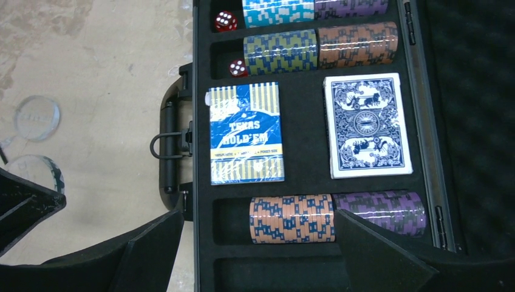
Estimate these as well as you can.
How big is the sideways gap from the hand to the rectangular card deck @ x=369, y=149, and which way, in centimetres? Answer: right: 9.5
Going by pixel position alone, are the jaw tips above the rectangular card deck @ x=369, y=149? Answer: no
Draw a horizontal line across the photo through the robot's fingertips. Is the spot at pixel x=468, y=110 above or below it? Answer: above
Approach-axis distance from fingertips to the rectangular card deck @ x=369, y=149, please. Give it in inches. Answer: 3.2
